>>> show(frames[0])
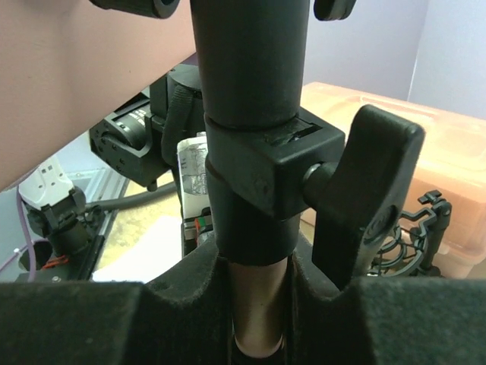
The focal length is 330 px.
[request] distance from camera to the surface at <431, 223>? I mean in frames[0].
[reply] 14.6in.
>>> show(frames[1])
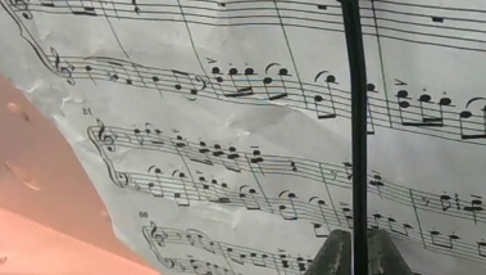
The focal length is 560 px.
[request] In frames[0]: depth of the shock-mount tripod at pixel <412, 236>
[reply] 14.7in.
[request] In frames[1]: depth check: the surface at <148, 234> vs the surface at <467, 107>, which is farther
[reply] The surface at <148, 234>.
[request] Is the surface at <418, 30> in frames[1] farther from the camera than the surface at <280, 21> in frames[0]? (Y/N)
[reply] Y.
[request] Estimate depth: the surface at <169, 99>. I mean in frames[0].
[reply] 9.4in.
